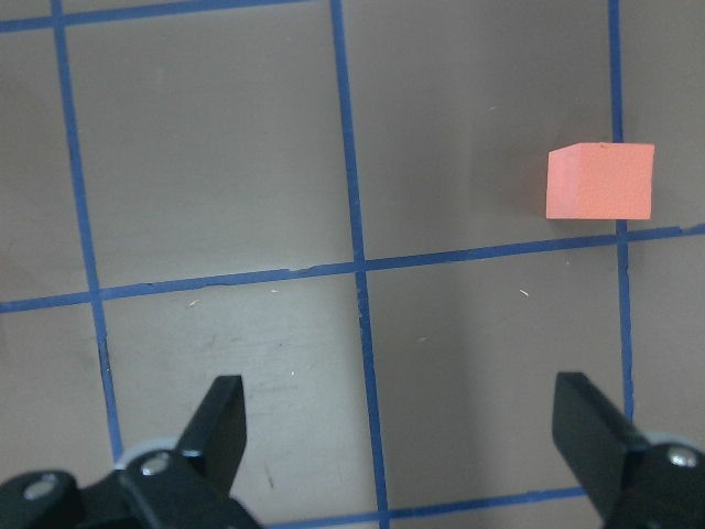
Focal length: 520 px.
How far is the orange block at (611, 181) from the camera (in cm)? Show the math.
Actual span ≈ 8.0 cm
Endpoints: (548, 181), (651, 181)
Apparent span = 651 − 548 = 103 px
Depth = focal length × actual span ÷ apparent span = 520 × 8.0 ÷ 103 = 40.4 cm
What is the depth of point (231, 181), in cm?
45.4
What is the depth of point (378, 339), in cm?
47.1
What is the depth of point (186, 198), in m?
0.455
